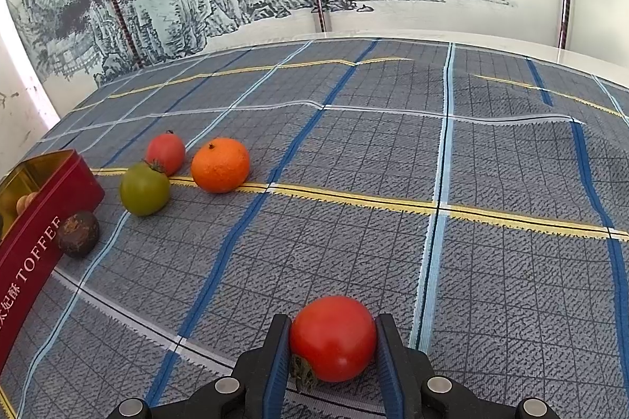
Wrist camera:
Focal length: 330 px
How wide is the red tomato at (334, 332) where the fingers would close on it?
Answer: 3.0 cm
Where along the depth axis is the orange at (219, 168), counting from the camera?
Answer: 18.7 cm
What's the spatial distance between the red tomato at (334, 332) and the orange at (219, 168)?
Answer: 13.1 cm
